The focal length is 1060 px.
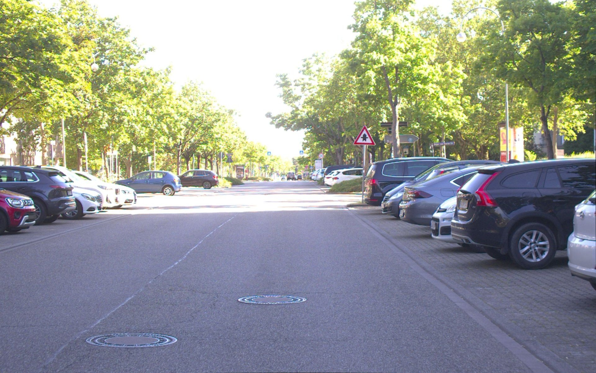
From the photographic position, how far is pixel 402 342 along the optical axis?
941 cm

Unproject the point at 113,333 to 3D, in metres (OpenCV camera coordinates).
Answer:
(-1.68, 1.37, 9.76)

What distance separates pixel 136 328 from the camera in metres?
10.1

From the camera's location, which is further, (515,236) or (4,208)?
(4,208)

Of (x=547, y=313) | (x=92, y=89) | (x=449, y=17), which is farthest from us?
(x=449, y=17)

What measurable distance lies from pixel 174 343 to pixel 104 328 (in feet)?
3.64

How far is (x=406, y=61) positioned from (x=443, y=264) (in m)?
25.5

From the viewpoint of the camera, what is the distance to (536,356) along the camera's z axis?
28.8 feet

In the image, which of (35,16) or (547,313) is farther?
(35,16)

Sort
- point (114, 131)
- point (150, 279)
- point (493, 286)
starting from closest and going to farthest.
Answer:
point (493, 286) → point (150, 279) → point (114, 131)

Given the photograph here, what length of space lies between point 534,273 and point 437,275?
1380 mm

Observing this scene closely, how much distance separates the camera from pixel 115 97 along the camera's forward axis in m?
59.9

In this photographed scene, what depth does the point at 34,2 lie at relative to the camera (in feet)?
121

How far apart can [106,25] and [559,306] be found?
180ft

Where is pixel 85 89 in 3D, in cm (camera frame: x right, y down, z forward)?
(-1040, -456, 5255)

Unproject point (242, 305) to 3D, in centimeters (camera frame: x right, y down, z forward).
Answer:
(-59, 135, 1182)

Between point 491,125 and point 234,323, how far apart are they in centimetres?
6100

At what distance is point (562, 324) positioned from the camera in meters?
10.2

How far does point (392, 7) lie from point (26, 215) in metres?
22.2

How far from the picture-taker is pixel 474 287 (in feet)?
44.3

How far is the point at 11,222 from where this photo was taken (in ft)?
80.6

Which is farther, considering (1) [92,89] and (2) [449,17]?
(2) [449,17]

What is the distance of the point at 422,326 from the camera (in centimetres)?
1027
